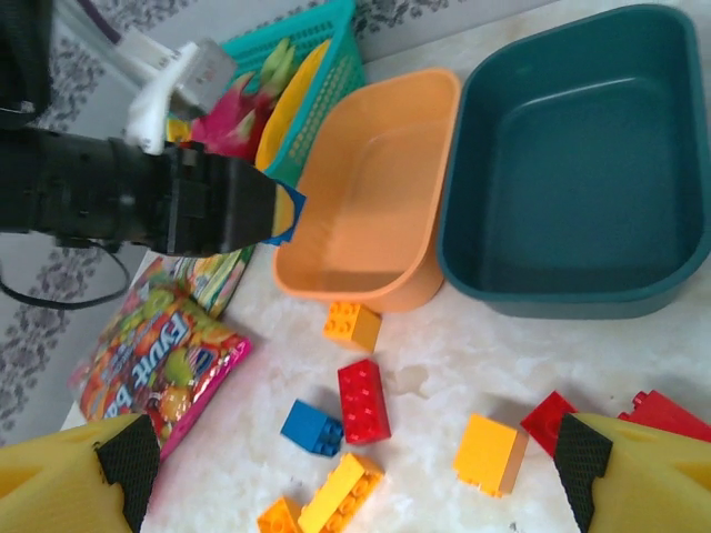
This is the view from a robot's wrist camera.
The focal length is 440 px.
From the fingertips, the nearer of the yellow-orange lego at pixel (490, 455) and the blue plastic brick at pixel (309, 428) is the yellow-orange lego.
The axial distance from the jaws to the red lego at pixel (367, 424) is 185 millimetres.
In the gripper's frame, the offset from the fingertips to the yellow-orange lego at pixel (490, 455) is 84 millimetres to the right, 150 millimetres down and 126 millimetres forward.
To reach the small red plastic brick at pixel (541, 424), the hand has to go right.
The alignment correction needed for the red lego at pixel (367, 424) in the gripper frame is 9 millimetres to the right and 183 millimetres down.
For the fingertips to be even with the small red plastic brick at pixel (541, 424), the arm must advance 136 millimetres.
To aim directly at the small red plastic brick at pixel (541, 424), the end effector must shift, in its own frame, down.
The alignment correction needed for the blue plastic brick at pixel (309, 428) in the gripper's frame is 37 millimetres to the left and 195 millimetres down.
